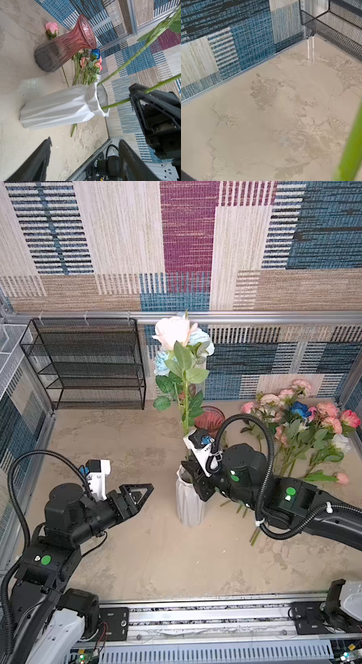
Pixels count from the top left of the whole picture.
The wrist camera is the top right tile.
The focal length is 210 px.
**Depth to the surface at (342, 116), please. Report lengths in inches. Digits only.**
19.6

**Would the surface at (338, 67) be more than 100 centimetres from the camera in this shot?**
nope

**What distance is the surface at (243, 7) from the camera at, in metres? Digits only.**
0.660

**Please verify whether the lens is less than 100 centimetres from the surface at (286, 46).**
yep

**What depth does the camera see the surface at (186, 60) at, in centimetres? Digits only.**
64.4

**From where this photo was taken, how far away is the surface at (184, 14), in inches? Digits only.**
23.2

